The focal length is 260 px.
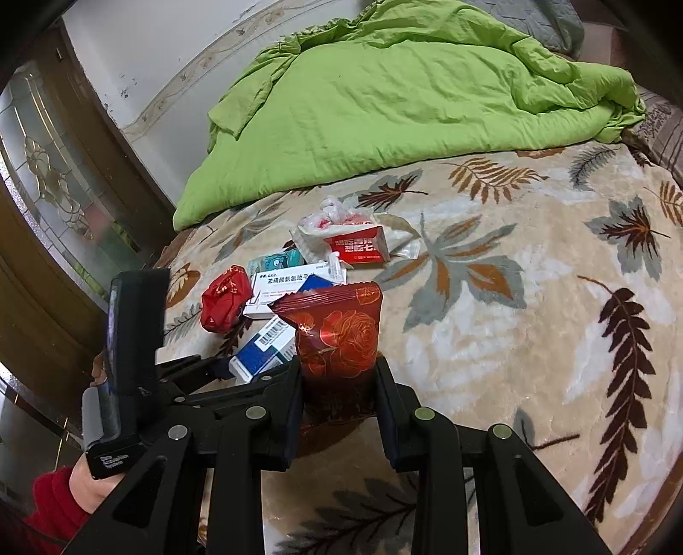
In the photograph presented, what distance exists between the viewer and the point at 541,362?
13.5 cm

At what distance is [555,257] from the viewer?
178 millimetres

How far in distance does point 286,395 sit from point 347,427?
101 mm

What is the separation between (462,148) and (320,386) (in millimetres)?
442

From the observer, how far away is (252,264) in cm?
32.9

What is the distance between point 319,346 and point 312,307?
0.017 m

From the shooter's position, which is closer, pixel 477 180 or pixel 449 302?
pixel 449 302

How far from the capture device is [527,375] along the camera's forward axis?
0.135m

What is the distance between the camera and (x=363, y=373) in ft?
0.337

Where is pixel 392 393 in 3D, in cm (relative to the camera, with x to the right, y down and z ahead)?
(2.0, 3.6, 8.9)

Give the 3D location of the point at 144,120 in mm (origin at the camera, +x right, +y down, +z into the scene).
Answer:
(-865, -787, 737)

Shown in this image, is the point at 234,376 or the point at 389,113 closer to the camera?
the point at 234,376

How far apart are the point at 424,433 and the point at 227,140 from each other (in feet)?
2.311

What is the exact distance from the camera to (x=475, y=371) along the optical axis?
157mm

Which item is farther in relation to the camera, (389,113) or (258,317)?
(389,113)

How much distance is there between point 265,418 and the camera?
0.073 m

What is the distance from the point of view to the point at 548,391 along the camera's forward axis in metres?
0.120
